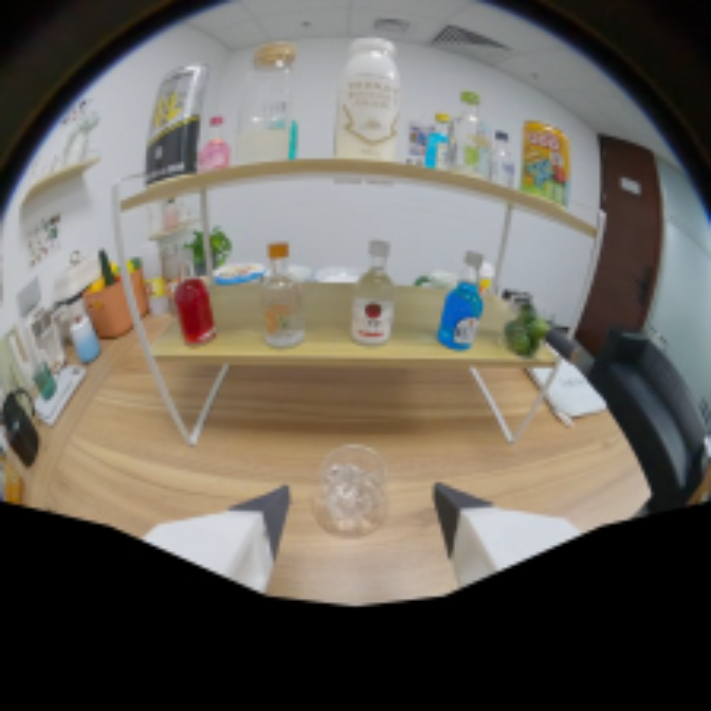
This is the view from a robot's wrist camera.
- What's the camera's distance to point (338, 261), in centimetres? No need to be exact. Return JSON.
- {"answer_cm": 201}
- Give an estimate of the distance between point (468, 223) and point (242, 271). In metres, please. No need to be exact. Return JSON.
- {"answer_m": 1.86}
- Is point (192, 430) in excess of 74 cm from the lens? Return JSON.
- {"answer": false}
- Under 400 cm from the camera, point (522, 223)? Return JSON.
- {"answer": true}
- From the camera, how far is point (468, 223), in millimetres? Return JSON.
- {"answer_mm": 1840}
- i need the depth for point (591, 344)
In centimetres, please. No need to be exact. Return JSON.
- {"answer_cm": 209}
